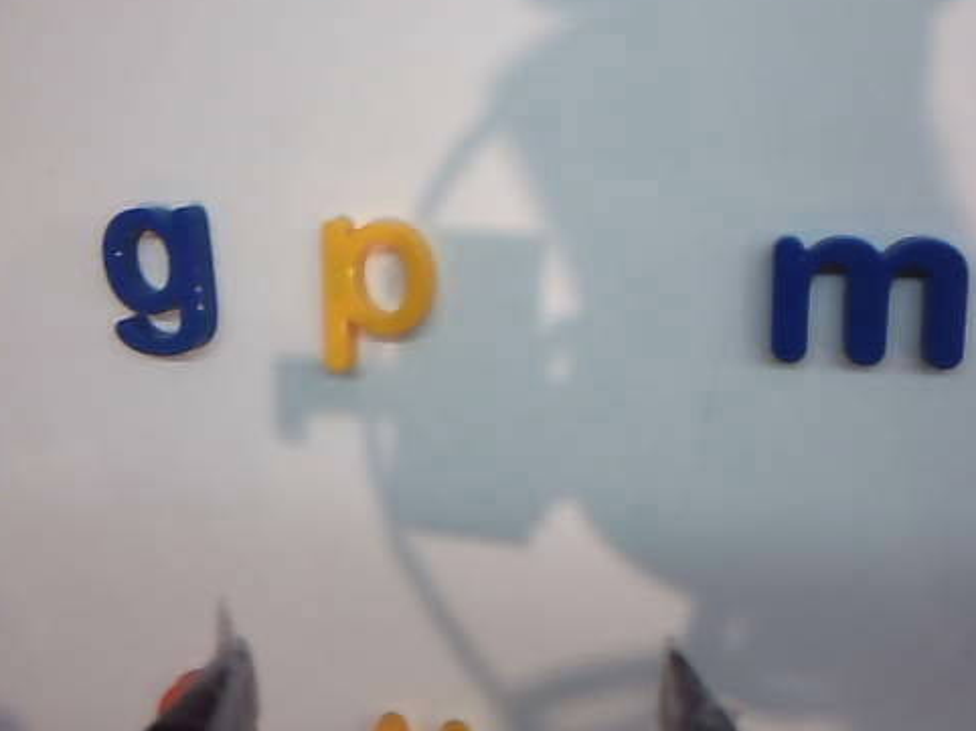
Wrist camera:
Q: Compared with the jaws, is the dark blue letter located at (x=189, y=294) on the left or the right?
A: Left
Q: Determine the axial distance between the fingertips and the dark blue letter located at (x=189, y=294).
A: 4.2 inches
